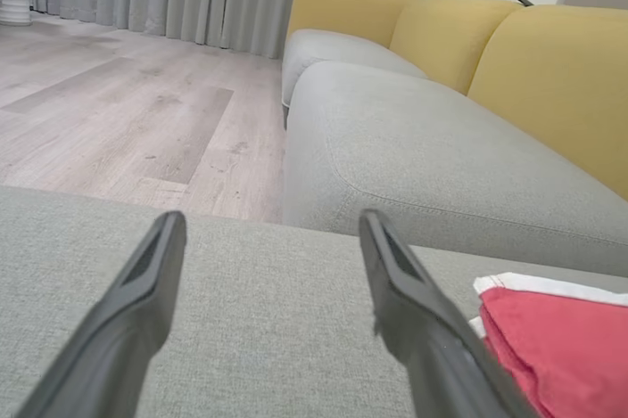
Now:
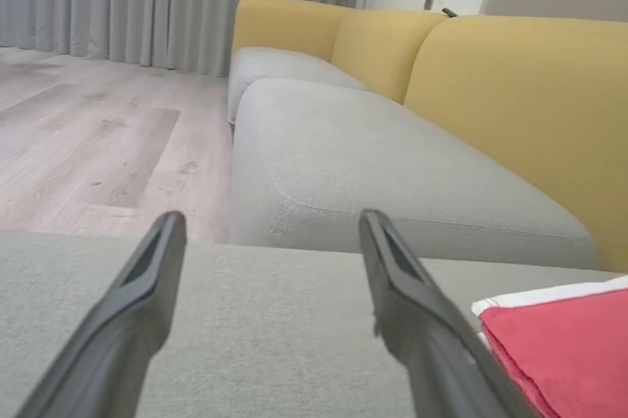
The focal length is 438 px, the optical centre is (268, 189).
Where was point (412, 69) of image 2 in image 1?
[479, 59]
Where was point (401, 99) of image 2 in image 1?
[465, 90]
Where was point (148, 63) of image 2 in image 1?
[203, 41]
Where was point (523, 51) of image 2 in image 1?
[610, 45]
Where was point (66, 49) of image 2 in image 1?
[124, 24]
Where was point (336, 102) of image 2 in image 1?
[399, 89]
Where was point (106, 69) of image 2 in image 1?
[162, 46]
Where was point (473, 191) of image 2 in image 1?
[550, 192]
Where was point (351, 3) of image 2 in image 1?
out of view
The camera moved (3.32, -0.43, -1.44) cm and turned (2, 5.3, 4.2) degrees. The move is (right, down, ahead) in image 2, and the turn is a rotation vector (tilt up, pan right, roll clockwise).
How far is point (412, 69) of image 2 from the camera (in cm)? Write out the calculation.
Match in image 1: (479, 59)
Lens distortion: small
Without the rotation = (479, 59) rotated by (-2, -5.3, -4.2) degrees = (420, 67)
Shift in x = 420 − 412 = 8 px, too small to triangulate
Depth ≈ 161.7 cm
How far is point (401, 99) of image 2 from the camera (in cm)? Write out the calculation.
Match in image 1: (465, 90)
Lens distortion: small
Without the rotation = (465, 90) rotated by (-2, -5.3, -4.2) degrees = (410, 97)
Shift in x = 410 − 401 = 9 px, too small to triangulate
Depth ≈ 165.7 cm
